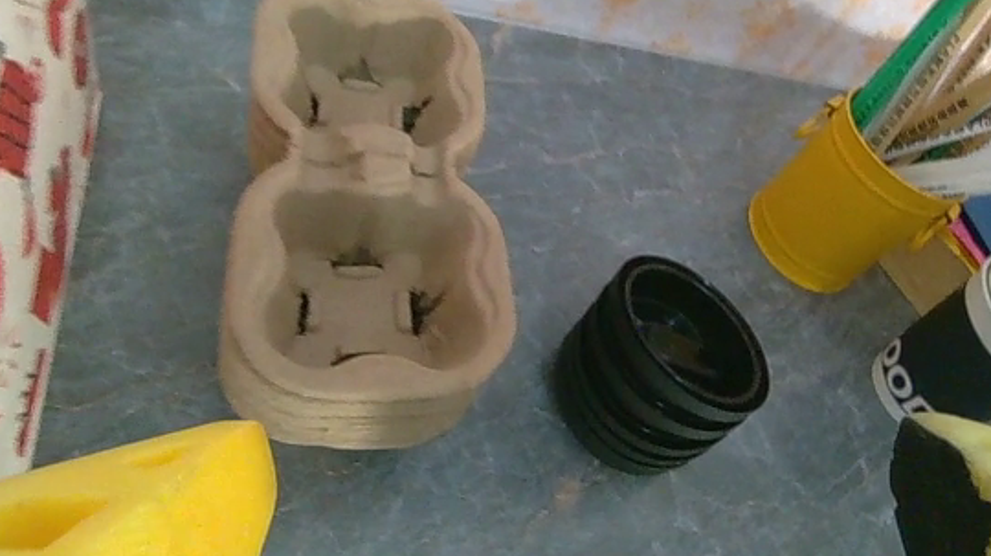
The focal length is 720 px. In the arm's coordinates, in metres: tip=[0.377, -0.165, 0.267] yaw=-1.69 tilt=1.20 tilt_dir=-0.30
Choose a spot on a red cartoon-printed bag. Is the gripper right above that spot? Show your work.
Red cartoon-printed bag: at (46, 94)
Where the gripper would land: below the picture
Error right in the picture: about -0.142 m
Error up in the picture: about 0.157 m
Picture right, in the arm's axes = (cos(yaw), sin(yaw)) = (cos(-1.69), sin(-1.69)) = (-0.119, -0.993)
Picture up, in the arm's axes = (-sin(yaw), cos(yaw)) = (0.993, -0.119)
Move = error right * picture right + error up * picture up = -0.142 * (-0.119, -0.993) + 0.157 * (0.993, -0.119) = (0.173, 0.122) m
Target = tip + move = (0.377, -0.165) + (0.173, 0.122) = (0.550, -0.043) m
Length of the move = sqrt(0.173^2 + 0.122^2) = 0.212 m
Lined up (within 0.02 m)? 0.212 >= 0.02, so no
